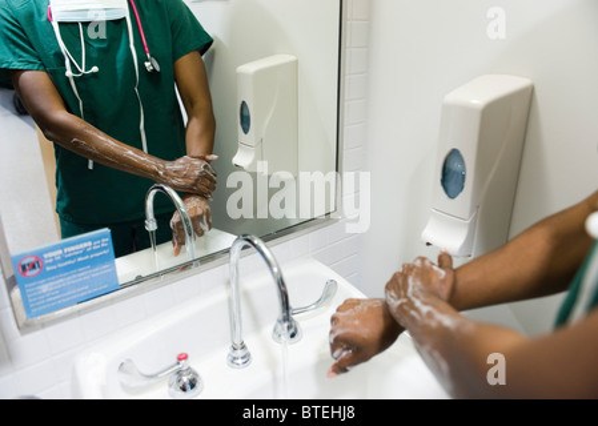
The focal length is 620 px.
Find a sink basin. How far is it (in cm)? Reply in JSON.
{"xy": [267, 354], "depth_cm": 100.3}
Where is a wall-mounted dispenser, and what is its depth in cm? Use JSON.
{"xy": [478, 164], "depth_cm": 90.6}
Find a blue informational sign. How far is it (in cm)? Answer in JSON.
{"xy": [65, 272], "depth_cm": 87.4}
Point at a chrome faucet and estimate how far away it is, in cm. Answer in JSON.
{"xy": [285, 310], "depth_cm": 82.7}
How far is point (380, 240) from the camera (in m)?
1.22
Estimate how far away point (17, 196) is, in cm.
85.7
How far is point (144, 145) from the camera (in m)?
0.99
